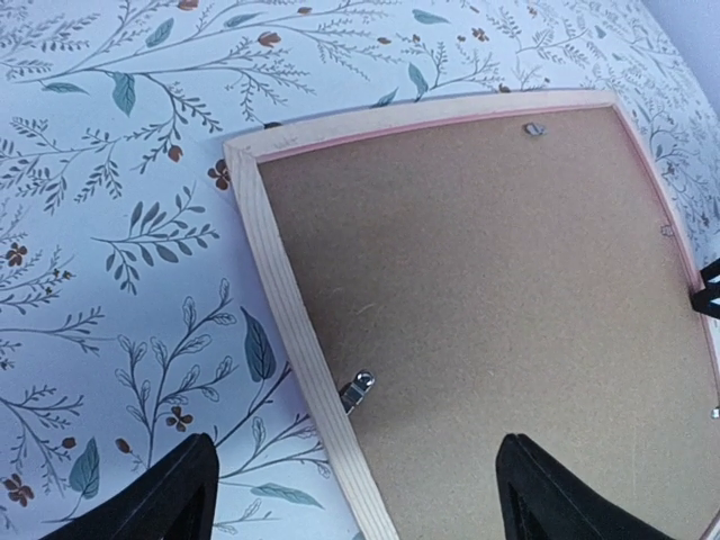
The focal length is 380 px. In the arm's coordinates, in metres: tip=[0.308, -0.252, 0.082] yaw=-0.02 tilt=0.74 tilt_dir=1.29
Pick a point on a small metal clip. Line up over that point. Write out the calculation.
Small metal clip: at (353, 393)
Going straight down, the gripper lands at: (317, 419)
Gap right in the picture ≈ 0.017 m
Gap up in the picture ≈ 0.012 m
Picture right, in the arm's axes = (cos(yaw), sin(yaw)) = (cos(-0.02), sin(-0.02)) = (1.000, -0.020)
Picture up, in the arm's axes = (-sin(yaw), cos(yaw)) = (0.020, 1.000)
Move = gap right * picture right + gap up * picture up = 0.017 * (1.000, -0.020) + 0.012 * (0.020, 1.000) = (0.017, 0.012) m
Goal = tip + move = (0.308, -0.252) + (0.017, 0.012) = (0.325, -0.240) m
Distance to move = sqrt(0.017^2 + 0.012^2) = 0.021 m
Lined up to begin with (within 0.02 m)? 0.021 >= 0.02, so no
